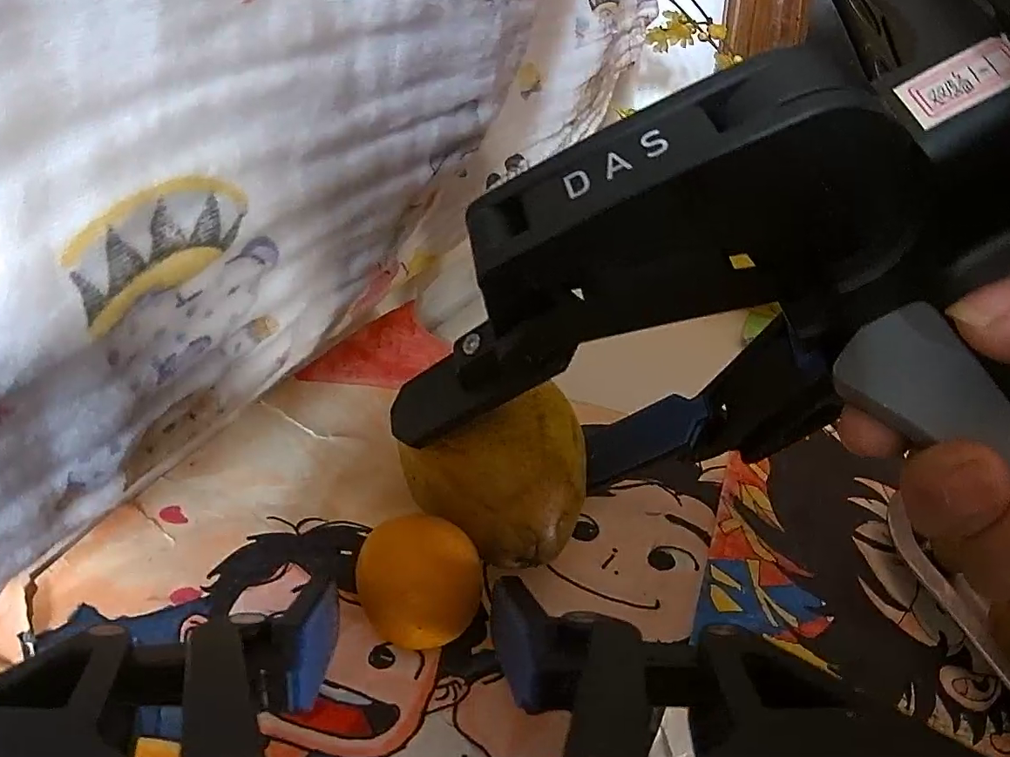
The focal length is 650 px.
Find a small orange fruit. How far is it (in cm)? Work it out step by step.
Location: (416, 566)
Opposite edges: (407, 516), (433, 648)
Span in the image = √((433 − 407)² + (648 − 516)²) = 135 px
Actual span ≈ 3.4 cm
Distance = focal length × actual span ÷ span in the image = 650 × 3.4 ÷ 135 = 16.4 cm
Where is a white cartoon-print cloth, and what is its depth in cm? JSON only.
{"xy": [77, 130], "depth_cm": 6.8}
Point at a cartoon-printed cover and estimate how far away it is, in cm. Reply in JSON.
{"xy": [783, 550], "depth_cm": 20.0}
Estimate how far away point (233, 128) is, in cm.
9.2
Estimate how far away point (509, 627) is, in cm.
11.7
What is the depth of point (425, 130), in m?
0.145
